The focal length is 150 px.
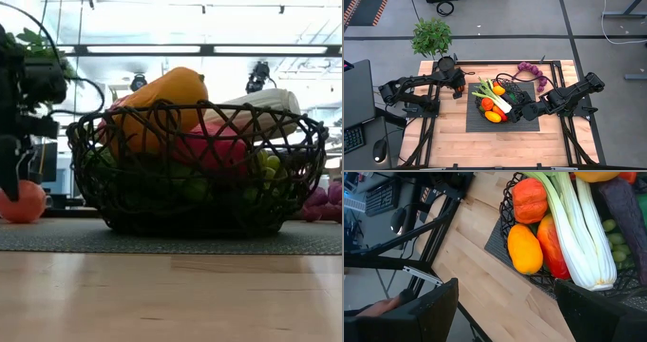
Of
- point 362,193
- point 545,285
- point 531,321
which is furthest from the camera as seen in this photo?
point 362,193

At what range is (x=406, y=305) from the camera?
0.064 meters

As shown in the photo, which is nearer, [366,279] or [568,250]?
[568,250]

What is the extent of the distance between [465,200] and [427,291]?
0.403 meters

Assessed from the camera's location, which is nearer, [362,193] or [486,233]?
[486,233]

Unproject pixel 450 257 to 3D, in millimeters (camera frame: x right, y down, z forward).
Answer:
(-168, -5, 587)

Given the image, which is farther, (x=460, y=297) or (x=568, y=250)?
(x=460, y=297)

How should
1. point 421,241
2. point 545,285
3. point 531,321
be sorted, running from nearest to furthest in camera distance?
point 545,285, point 531,321, point 421,241

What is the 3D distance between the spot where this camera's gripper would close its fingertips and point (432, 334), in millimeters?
58

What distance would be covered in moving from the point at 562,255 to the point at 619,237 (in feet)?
0.292

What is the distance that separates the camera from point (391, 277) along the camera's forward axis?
2845mm

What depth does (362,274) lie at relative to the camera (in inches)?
149.79

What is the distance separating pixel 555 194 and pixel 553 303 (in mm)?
235

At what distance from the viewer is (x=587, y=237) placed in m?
0.213

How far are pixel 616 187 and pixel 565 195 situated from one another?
0.068m

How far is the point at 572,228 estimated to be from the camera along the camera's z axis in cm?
22.5

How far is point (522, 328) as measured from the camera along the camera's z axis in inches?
15.17

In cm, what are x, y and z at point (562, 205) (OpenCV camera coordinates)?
(10.8, -8.4, 24.3)

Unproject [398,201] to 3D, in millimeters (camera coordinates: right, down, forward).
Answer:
(-490, -288, 774)

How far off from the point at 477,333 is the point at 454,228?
381mm

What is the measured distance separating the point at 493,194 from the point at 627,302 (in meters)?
0.444

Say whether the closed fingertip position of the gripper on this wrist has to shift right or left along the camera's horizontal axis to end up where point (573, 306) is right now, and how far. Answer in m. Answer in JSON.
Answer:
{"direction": "right", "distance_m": 0.034}

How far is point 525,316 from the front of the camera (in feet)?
1.264

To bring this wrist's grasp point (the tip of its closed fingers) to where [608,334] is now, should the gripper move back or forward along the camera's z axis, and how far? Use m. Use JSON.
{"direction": "back", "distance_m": 0.045}

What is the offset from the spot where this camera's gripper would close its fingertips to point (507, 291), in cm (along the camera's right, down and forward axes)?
(2.3, 7.6, 31.6)

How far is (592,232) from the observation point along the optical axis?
21.5 cm

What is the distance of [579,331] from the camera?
0.270 ft
